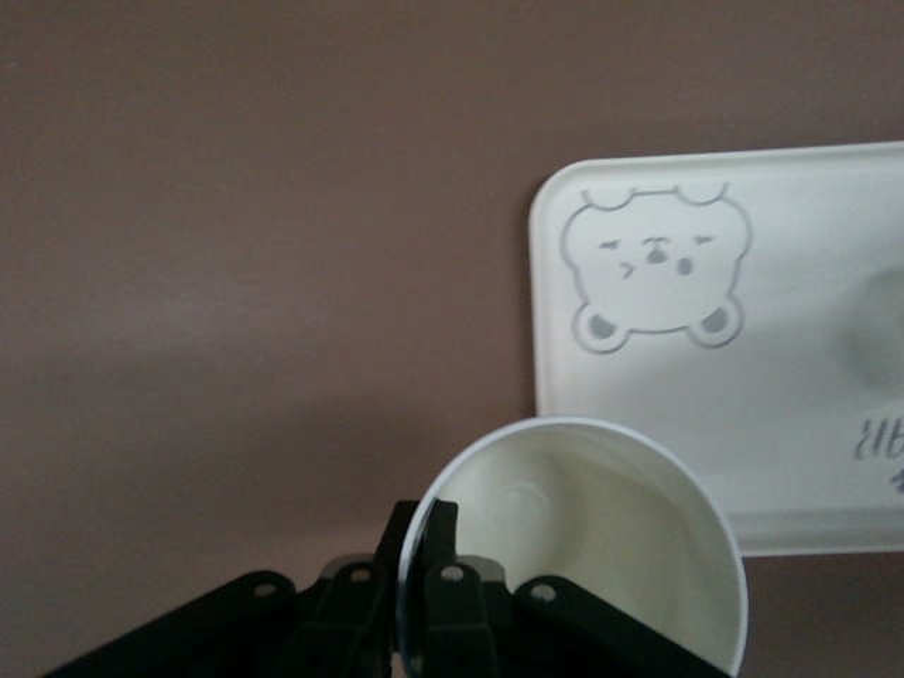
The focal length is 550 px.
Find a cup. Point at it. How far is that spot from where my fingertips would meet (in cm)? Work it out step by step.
Where the fingertips would meet: at (422, 552), depth ≈ 16.4 cm
Cup: at (575, 497), depth ≈ 20.0 cm
Ahead = object depth - fingertip depth = 20.0 - 16.4 = 3.6 cm
Right of the fingertips ≈ 5.4 cm
Down from the fingertips ≈ -0.6 cm
Total distance = √(ahead² + right² + down²) = √(3.6² + 5.4² + (-0.6)²) = 6.5 cm
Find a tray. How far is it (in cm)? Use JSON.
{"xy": [721, 290], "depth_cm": 30.0}
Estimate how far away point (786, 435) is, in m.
0.31
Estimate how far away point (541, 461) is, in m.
0.20
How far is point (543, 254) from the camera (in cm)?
29.9
